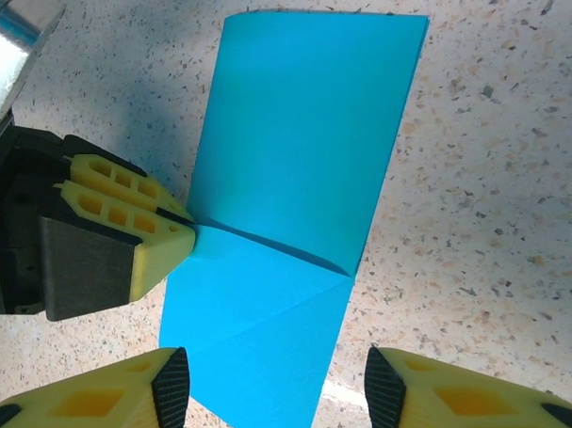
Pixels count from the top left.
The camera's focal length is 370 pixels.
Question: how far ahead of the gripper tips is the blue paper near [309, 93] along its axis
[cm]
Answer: 10.2 centimeters

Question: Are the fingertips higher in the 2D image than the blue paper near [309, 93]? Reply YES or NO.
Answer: NO

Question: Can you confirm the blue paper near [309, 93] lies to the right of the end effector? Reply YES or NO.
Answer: YES

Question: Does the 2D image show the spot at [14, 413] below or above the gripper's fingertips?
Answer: below

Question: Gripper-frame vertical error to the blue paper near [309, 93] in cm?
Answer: up 5.5 centimeters

